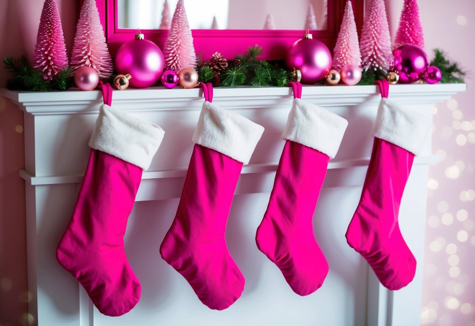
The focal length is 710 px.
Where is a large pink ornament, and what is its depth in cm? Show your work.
Location: (140, 62)
Edges: (128, 40), (153, 84)
Size in pixels = √((153 − 128)² + (84 − 40)²) = 51 px
Physical size ≈ 10.3 cm
Distance = focal length × physical size ÷ size in pixels = 710 × 10.3 ÷ 51 = 143.4 cm
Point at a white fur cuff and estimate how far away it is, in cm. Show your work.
Location: (126, 136)
Edges: (95, 124), (156, 149)
Size in pixels = √((156 − 95)² + (149 − 124)²) = 66 px
Physical size ≈ 13.3 cm
Distance = focal length × physical size ÷ size in pixels = 710 × 13.3 ÷ 66 = 143.1 cm
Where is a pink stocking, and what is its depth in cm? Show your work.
Location: (109, 209)
Edges: (98, 308), (109, 86)
Size in pixels = √((109 − 98)² + (308 − 86)²) = 222 px
Physical size ≈ 45.3 cm
Distance = focal length × physical size ÷ size in pixels = 710 × 45.3 ÷ 222 = 144.9 cm
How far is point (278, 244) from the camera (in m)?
1.59
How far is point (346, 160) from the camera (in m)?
1.68
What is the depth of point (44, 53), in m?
1.42
